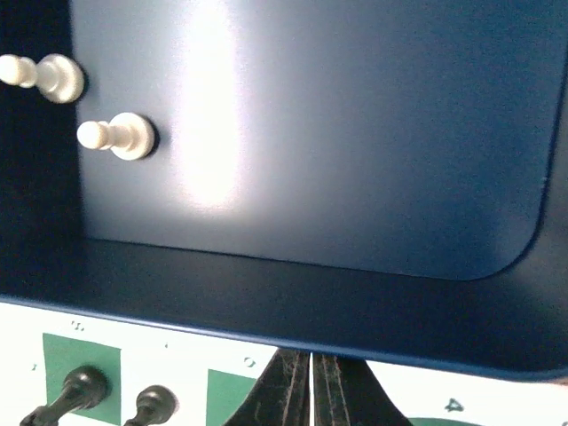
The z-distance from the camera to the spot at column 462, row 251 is 116 mm.
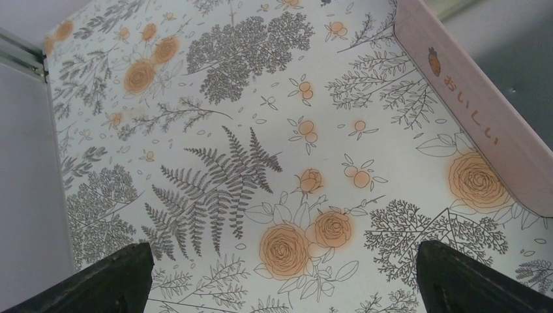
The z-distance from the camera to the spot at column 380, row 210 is 202 mm.
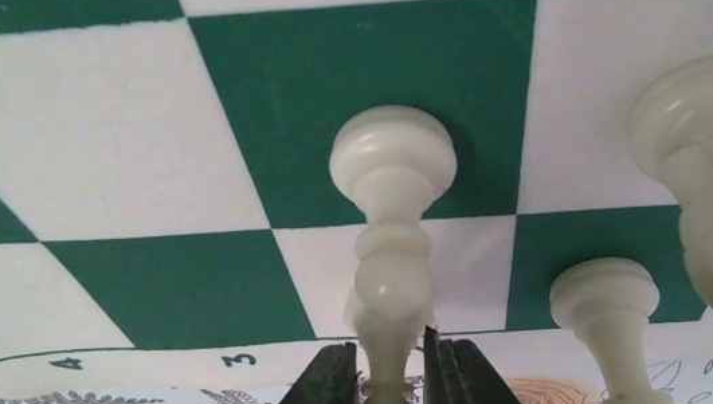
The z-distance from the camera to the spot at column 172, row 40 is 63 mm.
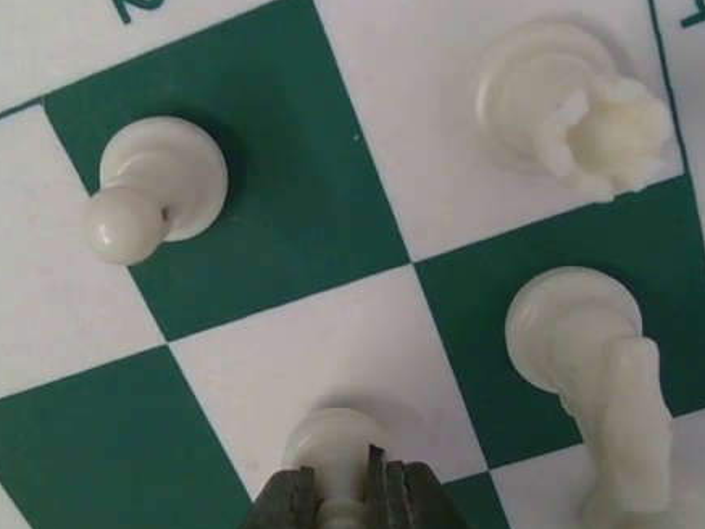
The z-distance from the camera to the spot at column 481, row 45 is 83 mm.
